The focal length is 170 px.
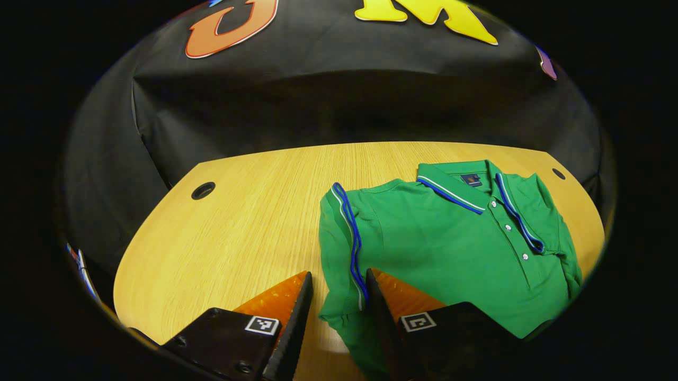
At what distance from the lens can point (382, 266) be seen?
126mm

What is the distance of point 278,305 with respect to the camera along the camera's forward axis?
76 millimetres

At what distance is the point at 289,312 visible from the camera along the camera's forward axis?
71mm

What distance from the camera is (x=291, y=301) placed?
0.082 m

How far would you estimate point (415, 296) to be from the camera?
0.081m

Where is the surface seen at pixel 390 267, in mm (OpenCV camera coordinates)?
(44, 72, 124)

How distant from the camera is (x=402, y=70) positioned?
215 mm

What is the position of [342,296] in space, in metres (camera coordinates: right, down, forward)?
(0.003, 0.092, 0.108)

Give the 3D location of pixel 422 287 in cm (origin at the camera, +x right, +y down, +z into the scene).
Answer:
(6.7, 8.7, 10.3)

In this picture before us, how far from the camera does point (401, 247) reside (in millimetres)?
132

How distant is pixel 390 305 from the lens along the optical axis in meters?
0.076

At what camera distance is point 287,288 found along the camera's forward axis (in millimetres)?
95
